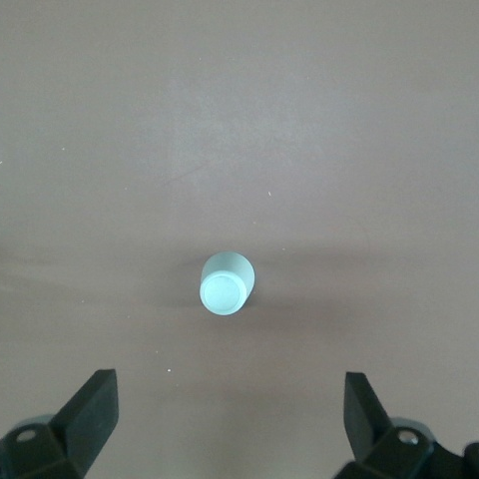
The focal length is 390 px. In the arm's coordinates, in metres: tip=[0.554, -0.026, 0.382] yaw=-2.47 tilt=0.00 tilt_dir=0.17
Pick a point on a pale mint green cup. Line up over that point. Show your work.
Pale mint green cup: pixel (229, 271)
Going straight down, the gripper lands at: (251, 252)
Error right in the image ≈ -0.026 m
Error up in the image ≈ -0.011 m
Image right, in the arm's axes = (cos(yaw), sin(yaw)) = (cos(-2.47), sin(-2.47)) = (-0.783, -0.622)
Image up, in the arm's axes = (-sin(yaw), cos(yaw)) = (0.622, -0.783)
Move = error right · image right + error up · image up = -0.026 · (-0.783, -0.622) + (-0.011) · (0.622, -0.783) = (0.014, 0.025) m
New position = tip + move = (0.554, -0.026) + (0.014, 0.025) = (0.568, -0.001) m
Distance to move = √(0.014² + 0.025²) = 0.029 m
Already lined up (within 0.02 m)? 0.029 ≥ 0.02, so no
